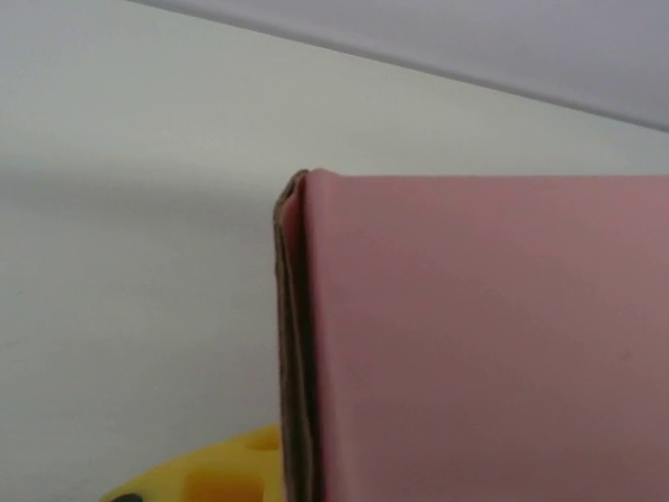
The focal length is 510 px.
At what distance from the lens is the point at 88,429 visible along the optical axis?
220 millimetres

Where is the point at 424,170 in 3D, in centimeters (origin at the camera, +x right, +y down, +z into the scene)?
(7.1, -6.4, 40.6)

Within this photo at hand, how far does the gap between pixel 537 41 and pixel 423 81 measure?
0.421ft

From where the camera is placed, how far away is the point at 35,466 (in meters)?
0.206

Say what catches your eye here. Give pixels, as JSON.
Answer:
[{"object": "doubled pink wall", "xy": [502, 348]}]

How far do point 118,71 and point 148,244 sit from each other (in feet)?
0.524

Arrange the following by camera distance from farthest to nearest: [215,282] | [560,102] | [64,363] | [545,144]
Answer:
[560,102]
[545,144]
[215,282]
[64,363]

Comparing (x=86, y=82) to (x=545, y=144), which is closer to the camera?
(x=86, y=82)

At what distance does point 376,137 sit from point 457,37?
0.551 feet

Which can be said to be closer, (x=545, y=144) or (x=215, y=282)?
(x=215, y=282)

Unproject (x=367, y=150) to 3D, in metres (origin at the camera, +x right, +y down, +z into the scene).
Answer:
(0.025, -0.078, 0.398)

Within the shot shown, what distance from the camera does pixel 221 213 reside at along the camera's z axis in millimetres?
317

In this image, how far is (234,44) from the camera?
431 millimetres

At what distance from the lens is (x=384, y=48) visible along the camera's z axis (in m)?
0.500

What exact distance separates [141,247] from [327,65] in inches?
10.06

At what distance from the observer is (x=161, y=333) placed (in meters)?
0.258

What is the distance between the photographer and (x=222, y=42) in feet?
1.408

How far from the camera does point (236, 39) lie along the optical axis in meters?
0.438
